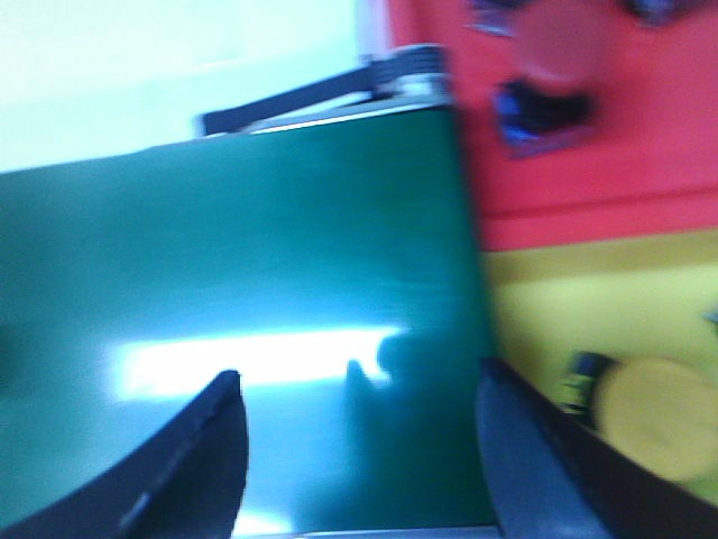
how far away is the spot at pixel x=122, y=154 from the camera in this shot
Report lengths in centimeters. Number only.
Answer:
22.7
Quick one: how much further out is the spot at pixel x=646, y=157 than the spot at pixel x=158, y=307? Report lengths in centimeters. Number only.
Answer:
5.2
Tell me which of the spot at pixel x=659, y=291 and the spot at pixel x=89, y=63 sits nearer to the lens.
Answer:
spot at pixel x=659, y=291
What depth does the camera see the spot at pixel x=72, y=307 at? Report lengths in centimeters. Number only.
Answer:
21.9
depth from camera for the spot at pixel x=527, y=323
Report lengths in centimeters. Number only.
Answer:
26.1
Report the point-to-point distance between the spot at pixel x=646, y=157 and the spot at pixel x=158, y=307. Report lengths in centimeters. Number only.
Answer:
23.1
